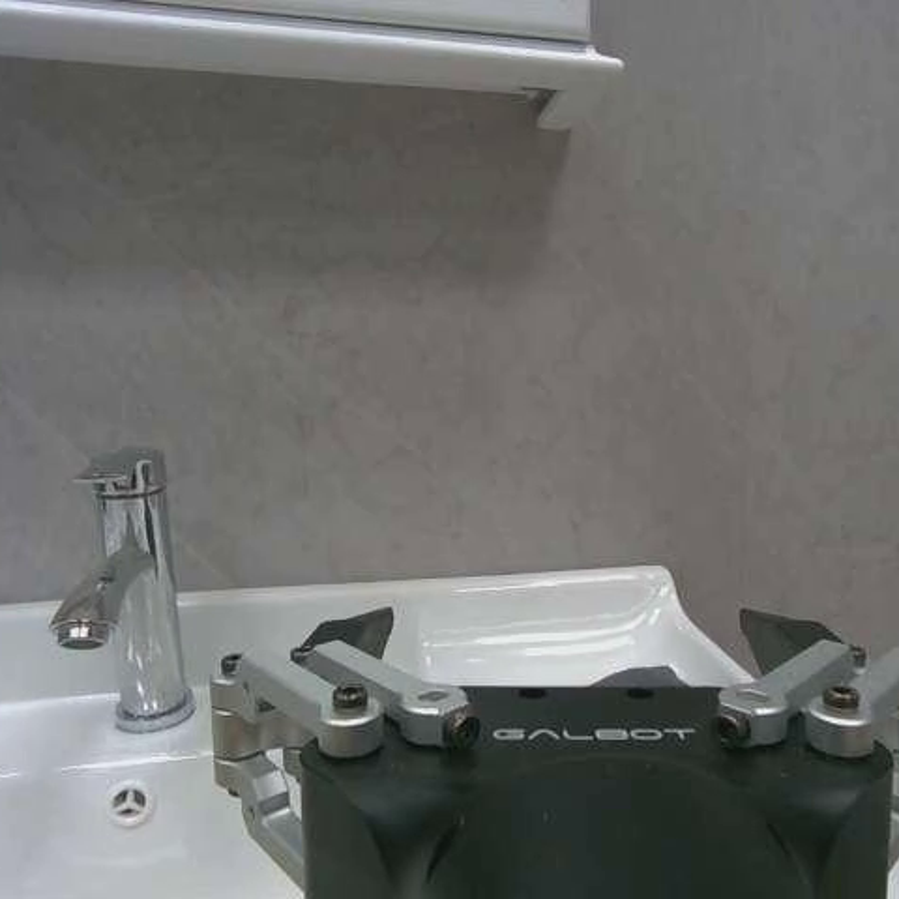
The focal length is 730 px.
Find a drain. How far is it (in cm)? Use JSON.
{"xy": [132, 804], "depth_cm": 45.7}
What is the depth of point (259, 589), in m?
0.578
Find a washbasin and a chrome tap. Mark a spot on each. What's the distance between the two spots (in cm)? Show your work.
Washbasin: pixel (68, 806), depth ≈ 45.3 cm
Chrome tap: pixel (139, 579), depth ≈ 47.3 cm
Difference across the image ≈ 14.4 cm
Depth difference = 47.3 − 45.3 = 2.0 cm
Straight-line distance = √(difference across the image² + depth difference²) = √(14.4² + 2.0²) = 14.5 cm
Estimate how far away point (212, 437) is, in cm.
55.4
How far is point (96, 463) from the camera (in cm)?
46.4
